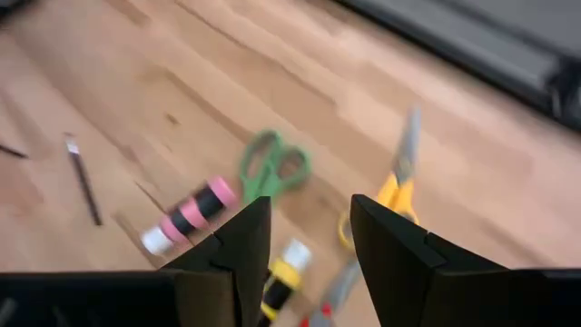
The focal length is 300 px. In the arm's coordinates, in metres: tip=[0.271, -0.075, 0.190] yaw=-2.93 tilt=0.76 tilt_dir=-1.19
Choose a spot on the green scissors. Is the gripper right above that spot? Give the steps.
Green scissors: pixel (267, 184)
Going straight down, the gripper lands at: (330, 256)
Offset right in the picture ≈ -0.065 m
Offset up in the picture ≈ 0.074 m
Picture right, in the arm's axes = (cos(yaw), sin(yaw)) = (cos(-2.93), sin(-2.93)) = (-0.978, -0.210)
Picture up, in the arm's axes = (-sin(yaw), cos(yaw)) = (0.210, -0.978)
Move = offset right × picture right + offset up × picture up = -0.065 × (-0.978, -0.210) + 0.074 × (0.210, -0.978) = (0.079, -0.059) m
New position = tip + move = (0.271, -0.075) + (0.079, -0.059) = (0.350, -0.134) m
Distance to move = √(0.079² + (-0.059)²) = 0.099 m
Lined up (within 0.02 m)? 0.099 ≥ 0.02, so no
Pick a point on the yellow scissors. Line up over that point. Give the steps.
Yellow scissors: pixel (394, 196)
Going straight down, the gripper lands at: (330, 256)
Offset right in the picture ≈ 0.068 m
Offset up in the picture ≈ 0.059 m
Picture right, in the arm's axes = (cos(yaw), sin(yaw)) = (cos(-2.93), sin(-2.93)) = (-0.978, -0.210)
Picture up, in the arm's axes = (-sin(yaw), cos(yaw)) = (0.210, -0.978)
Move = offset right × picture right + offset up × picture up = 0.068 × (-0.978, -0.210) + 0.059 × (0.210, -0.978) = (-0.054, -0.072) m
New position = tip + move = (0.271, -0.075) + (-0.054, -0.072) = (0.217, -0.147) m
Distance to move = √((-0.054)² + (-0.072)²) = 0.090 m
Lined up before the move (within 0.02 m)? 0.090 ≥ 0.02, so no
